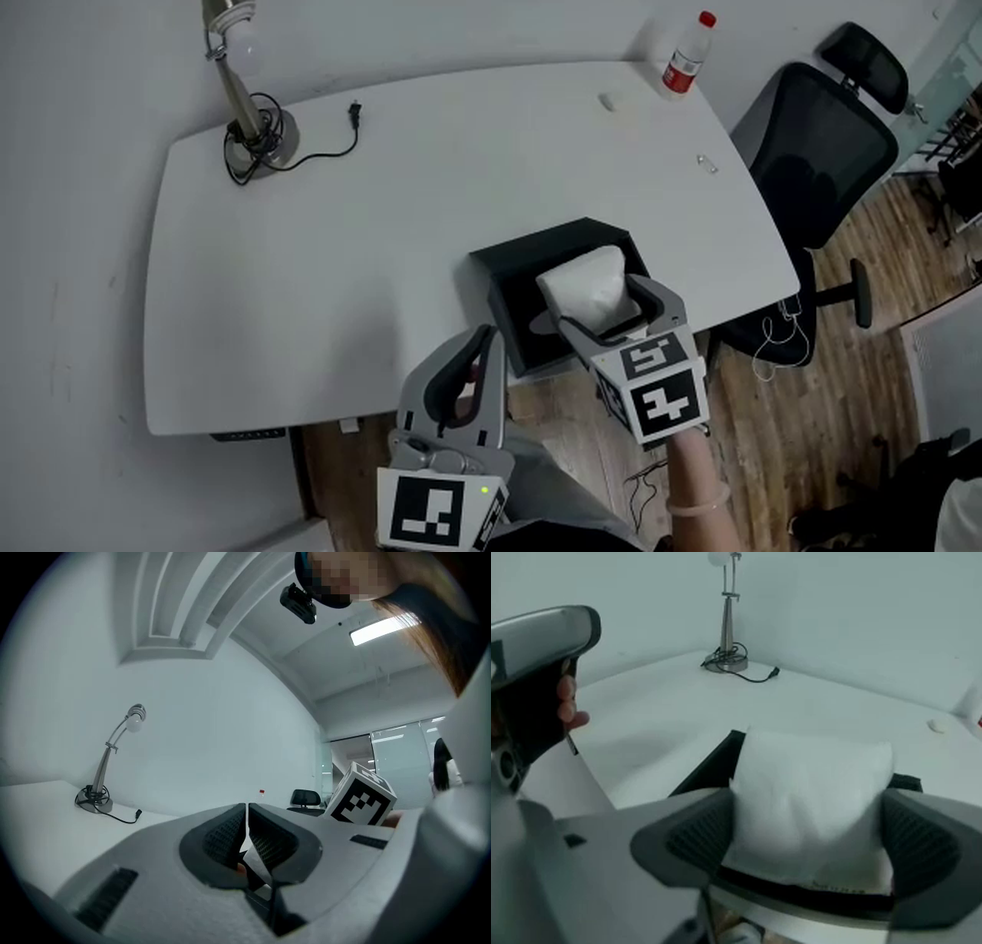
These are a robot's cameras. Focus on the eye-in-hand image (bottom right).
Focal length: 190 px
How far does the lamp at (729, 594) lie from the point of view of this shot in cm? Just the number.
47.2
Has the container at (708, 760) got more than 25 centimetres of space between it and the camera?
no
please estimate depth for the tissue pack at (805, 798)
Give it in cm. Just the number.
8.4
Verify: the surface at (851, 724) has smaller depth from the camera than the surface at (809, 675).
yes
